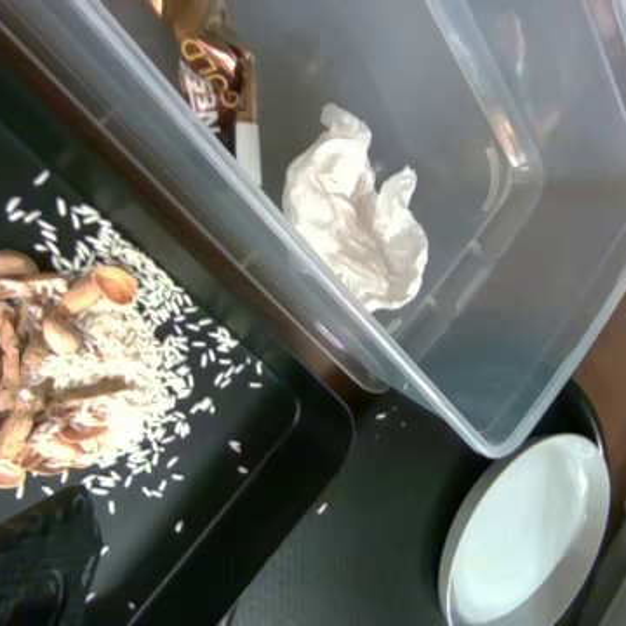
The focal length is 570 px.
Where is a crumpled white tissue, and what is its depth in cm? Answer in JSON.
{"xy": [359, 200], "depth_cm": 25.2}
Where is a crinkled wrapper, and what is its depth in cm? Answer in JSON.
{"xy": [214, 79], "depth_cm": 21.6}
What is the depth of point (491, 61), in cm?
32.5
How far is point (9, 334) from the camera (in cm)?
21.3
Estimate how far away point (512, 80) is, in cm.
32.5
